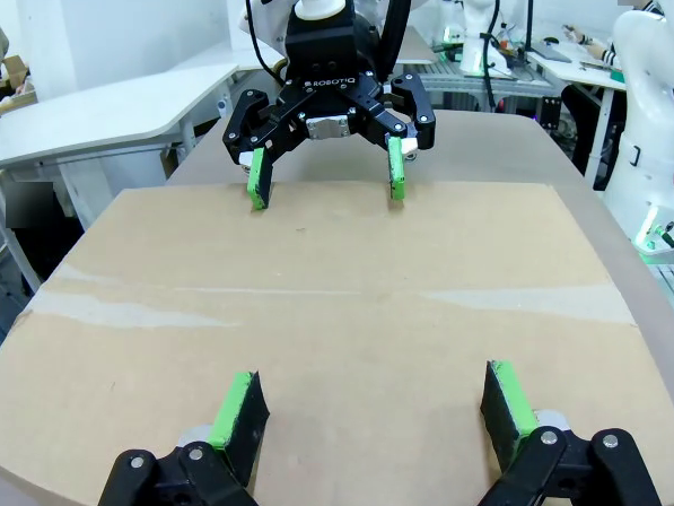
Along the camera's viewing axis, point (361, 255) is 0.226 meters out.
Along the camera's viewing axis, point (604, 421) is 0.123 meters out.
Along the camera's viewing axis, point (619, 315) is 0.168 meters out.
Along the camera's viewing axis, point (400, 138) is 0.263 meters out.
